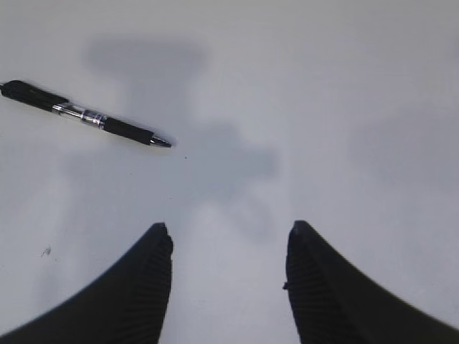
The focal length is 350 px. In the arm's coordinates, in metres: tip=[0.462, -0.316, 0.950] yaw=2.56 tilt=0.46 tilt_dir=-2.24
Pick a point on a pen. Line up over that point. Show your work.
Pen: pixel (16, 89)
Where the gripper would land: (215, 195)
Offset right in the picture ≈ -0.156 m
Offset up in the picture ≈ 0.086 m
Picture right, in the arm's axes = (cos(yaw), sin(yaw)) = (cos(2.56), sin(2.56)) = (-0.836, 0.549)
Picture up, in the arm's axes = (-sin(yaw), cos(yaw)) = (-0.549, -0.836)
Move = offset right · picture right + offset up · picture up = -0.156 · (-0.836, 0.549) + 0.086 · (-0.549, -0.836) = (0.083, -0.158) m
New position = tip + move = (0.462, -0.316) + (0.083, -0.158) = (0.545, -0.474) m
Length of the move = √(0.083² + (-0.158)²) = 0.178 m
Lined up before moving (within 0.02 m)? 0.178 ≥ 0.02, so no
